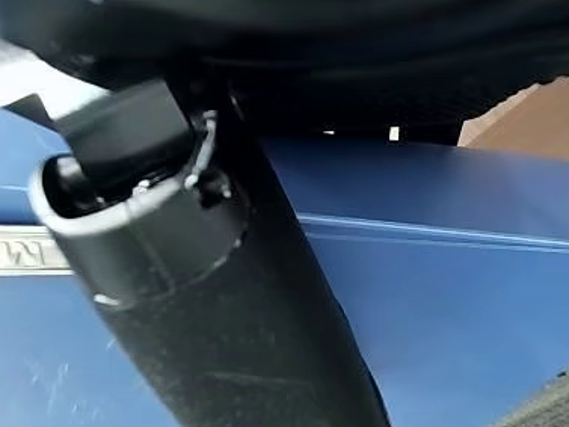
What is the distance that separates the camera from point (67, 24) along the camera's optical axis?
2.17 inches

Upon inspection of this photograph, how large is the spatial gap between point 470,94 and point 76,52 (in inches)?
2.14

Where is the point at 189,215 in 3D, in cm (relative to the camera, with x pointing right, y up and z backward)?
(-1.1, 0.0, -5.4)

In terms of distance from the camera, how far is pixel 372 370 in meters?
0.11

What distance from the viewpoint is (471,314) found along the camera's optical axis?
10.4 centimetres

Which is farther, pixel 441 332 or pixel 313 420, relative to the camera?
pixel 441 332

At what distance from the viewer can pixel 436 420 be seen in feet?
0.43

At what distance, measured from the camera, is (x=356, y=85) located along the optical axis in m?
0.07

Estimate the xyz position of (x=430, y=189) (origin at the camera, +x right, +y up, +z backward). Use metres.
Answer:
(0.032, 0.005, -0.098)

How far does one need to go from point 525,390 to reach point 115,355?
114 millimetres

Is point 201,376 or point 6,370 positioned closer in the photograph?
point 201,376

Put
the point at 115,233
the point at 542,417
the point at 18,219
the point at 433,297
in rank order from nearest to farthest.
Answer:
the point at 115,233 → the point at 18,219 → the point at 433,297 → the point at 542,417

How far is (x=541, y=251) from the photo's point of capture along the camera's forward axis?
9.7cm

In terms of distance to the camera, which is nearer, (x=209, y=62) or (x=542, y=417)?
(x=209, y=62)

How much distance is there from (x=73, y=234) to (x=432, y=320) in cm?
8.0

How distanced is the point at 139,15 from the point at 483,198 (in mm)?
79

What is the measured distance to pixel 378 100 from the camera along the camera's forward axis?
72 mm

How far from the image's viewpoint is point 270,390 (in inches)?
2.52

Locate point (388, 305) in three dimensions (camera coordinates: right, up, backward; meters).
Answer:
(0.023, -0.020, -0.097)

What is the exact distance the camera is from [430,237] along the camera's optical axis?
3.54 inches

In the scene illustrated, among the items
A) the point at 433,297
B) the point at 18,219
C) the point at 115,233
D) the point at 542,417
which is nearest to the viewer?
the point at 115,233

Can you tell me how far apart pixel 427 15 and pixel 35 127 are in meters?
0.06

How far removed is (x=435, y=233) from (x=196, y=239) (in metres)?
0.05
